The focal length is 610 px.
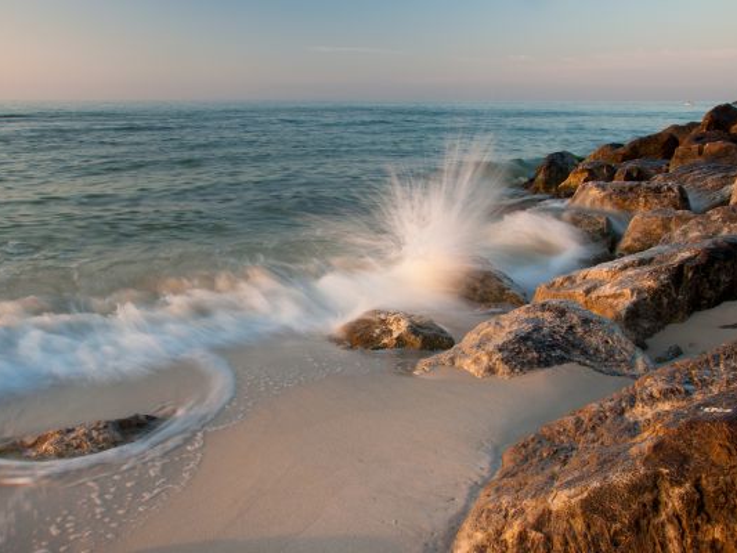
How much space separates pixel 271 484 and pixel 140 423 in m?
1.15

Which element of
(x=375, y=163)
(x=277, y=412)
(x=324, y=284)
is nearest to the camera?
(x=277, y=412)

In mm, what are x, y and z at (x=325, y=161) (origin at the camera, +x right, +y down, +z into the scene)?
(-1436, -3865, 20505)

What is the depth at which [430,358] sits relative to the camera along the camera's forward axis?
463 centimetres

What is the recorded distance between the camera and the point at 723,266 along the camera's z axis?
4957mm

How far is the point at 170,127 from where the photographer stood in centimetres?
3033

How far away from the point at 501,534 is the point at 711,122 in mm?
18958

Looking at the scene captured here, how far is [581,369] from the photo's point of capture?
4.08 metres

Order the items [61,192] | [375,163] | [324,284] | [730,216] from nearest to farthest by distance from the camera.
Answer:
[730,216] → [324,284] → [61,192] → [375,163]

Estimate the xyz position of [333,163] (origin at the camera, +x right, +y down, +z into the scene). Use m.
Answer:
(-1.13, -3.68, 19.99)

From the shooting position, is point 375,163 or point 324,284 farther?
point 375,163

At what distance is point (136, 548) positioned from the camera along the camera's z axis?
276 centimetres

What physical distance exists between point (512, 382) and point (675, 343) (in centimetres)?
150

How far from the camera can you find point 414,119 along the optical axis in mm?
47436

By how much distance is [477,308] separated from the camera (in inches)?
252

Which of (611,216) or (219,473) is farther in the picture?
(611,216)

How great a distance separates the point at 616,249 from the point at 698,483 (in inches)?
274

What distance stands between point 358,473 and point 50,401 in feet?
8.28

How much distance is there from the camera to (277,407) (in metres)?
4.12

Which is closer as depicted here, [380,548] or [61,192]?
[380,548]

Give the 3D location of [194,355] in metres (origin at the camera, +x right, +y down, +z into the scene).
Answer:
(-1.49, 0.68, 5.23)

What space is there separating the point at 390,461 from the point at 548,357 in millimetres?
1480

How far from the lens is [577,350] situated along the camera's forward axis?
418 cm
